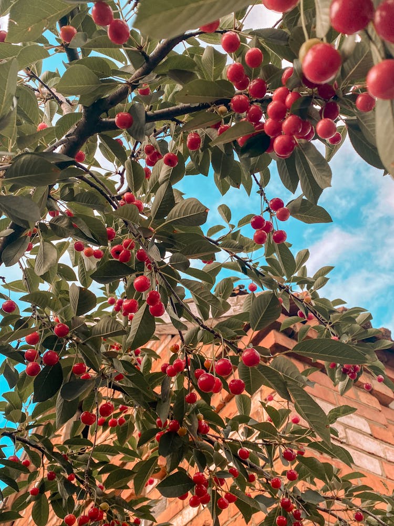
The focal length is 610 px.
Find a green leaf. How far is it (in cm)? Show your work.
Position in the image: (330, 351)
Opposite edges: (295, 345), (367, 357)
Span in the image = √((367 - 295)² + (357 - 345)²) = 73 px
Real span ≈ 6.5 cm
Distance = focal length × real span / span in the image = 610 × 6.5 / 73 = 54.3 cm
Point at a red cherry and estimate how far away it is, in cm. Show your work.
Position in the image: (321, 63)
Opposite edges: (310, 81), (332, 46)
Span in the image = √((332 - 310)² + (81 - 46)²) = 41 px
Real span ≈ 2.1 cm
Distance = focal length × real span / span in the image = 610 × 2.1 / 41 = 31.2 cm
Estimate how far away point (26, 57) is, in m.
0.598
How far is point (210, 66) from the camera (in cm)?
62.7
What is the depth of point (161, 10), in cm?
29.8
